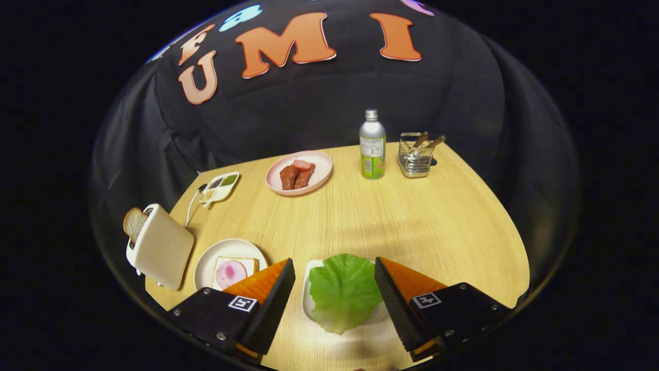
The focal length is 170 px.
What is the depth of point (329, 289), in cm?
17.8
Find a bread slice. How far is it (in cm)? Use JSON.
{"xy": [250, 263], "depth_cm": 26.1}
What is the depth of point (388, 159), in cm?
50.2
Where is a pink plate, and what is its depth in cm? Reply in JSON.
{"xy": [316, 157], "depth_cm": 54.8}
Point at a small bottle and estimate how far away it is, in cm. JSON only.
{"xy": [371, 130], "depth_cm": 33.4}
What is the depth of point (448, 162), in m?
0.452
